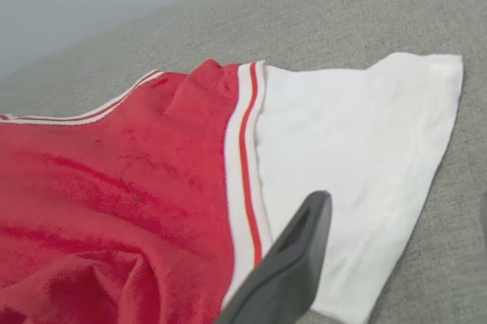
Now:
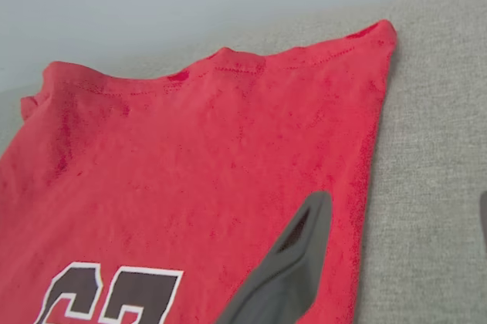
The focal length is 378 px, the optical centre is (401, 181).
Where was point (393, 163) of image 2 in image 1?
[239, 31]
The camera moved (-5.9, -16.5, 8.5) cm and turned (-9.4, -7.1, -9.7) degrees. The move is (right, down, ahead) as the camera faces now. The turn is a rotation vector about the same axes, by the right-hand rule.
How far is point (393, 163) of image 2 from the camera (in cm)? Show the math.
In image 1: (239, 31)
Lens distortion: small
With the camera's turn undone = (239, 31) rotated by (9.4, 7.1, 9.7) degrees = (314, -61)
Disparity in y = -61 - 163 = -224 px
Pixels from centre = -61 - 181 = -242 px
Depth = (focal length * move down - pixels from centre * move ahead) / disparity = (378 * (-16.5) - (-242) * 8.5) / (-224) = (-6237 - (-2057)) / (-224) = -4180 / (-224) = 18.7 cm
